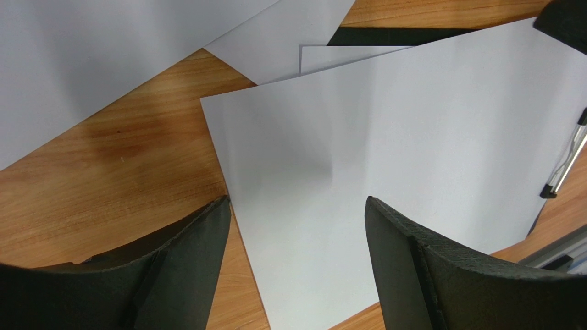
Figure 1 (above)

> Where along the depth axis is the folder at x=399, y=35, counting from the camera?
approximately 15.3 centimetres
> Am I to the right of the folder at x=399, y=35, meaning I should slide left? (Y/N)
N
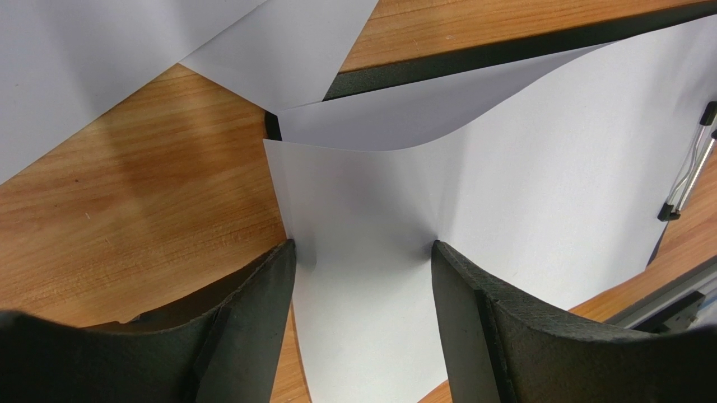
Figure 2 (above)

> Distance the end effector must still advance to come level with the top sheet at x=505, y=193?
approximately 4.9 centimetres
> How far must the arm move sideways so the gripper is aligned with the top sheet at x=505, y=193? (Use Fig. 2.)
right by 7.6 centimetres
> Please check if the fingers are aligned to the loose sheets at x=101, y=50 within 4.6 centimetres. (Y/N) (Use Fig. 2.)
N
